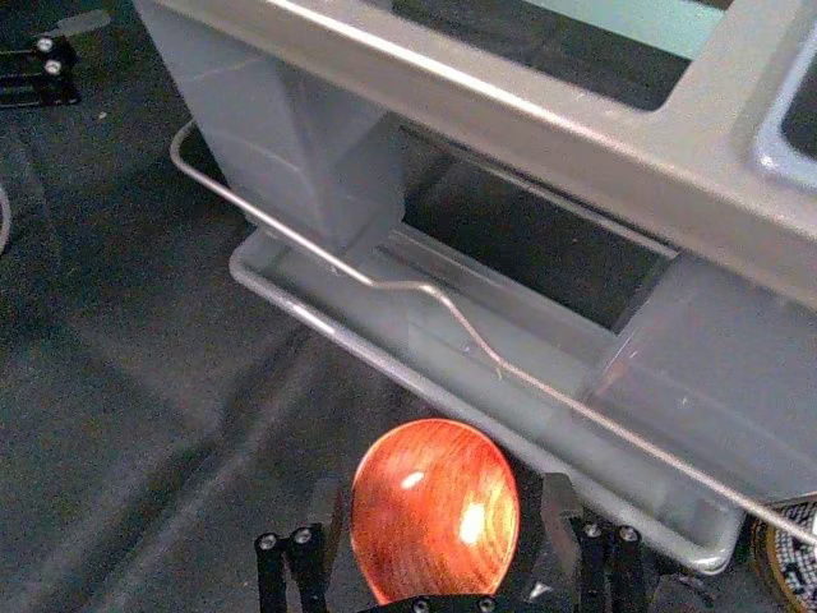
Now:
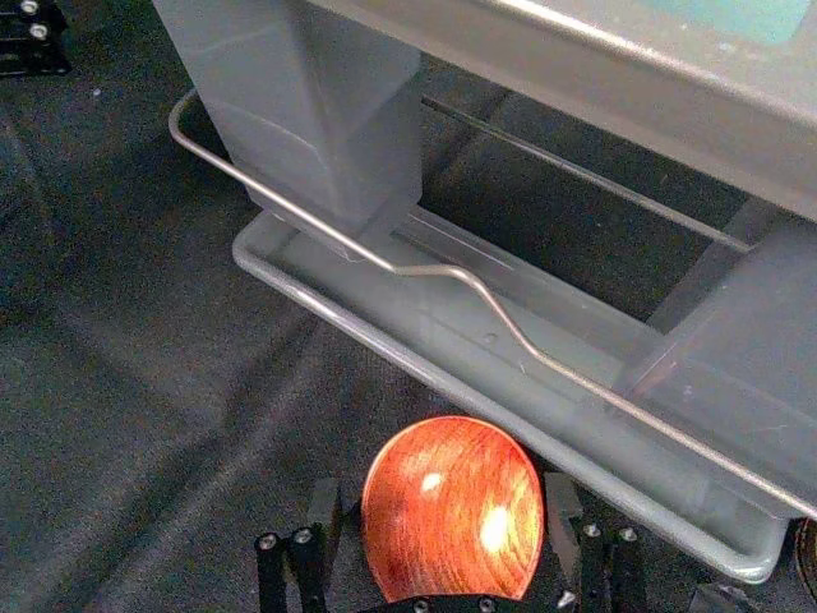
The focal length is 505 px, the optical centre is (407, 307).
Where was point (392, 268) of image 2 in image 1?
[371, 283]
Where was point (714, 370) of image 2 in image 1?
[652, 374]
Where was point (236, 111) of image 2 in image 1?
[231, 141]
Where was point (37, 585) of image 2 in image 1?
[45, 578]
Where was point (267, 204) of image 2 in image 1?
[260, 223]
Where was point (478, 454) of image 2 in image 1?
[458, 454]
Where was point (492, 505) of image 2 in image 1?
[472, 502]
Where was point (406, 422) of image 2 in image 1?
[391, 424]
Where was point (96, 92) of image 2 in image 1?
[102, 115]
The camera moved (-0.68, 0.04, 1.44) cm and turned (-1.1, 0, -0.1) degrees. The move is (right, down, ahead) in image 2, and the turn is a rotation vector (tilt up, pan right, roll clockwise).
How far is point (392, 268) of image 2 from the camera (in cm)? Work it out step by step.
In image 1: (371, 283)
Lens distortion: small
With the camera's turn undone = (371, 283) rotated by (1.1, 0, 0.1) degrees = (371, 273)
Shift in x = 371 - 392 = -21 px
Pixels from centre = 371 - 407 = -36 px
Depth = (focal length * move right - pixels from centre * move ahead) / shift = (505 * (-0.68) - (-36) * 1.44) / (-21) = (-343.4 - (-51.84)) / (-21) = -291.56 / (-21) = 13.9 cm
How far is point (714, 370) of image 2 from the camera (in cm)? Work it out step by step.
In image 1: (652, 374)
Lens distortion: small
With the camera's turn undone = (652, 374) rotated by (1.1, 0, 0.1) degrees = (651, 365)
Shift in x = 651 - 714 = -63 px
Pixels from centre = 651 - 407 = 244 px
Depth = (focal length * move right - pixels from centre * move ahead) / shift = (505 * (-0.68) - 244 * 1.44) / (-63) = (-343.4 - 351.36) / (-63) = -694.76 / (-63) = 11.0 cm
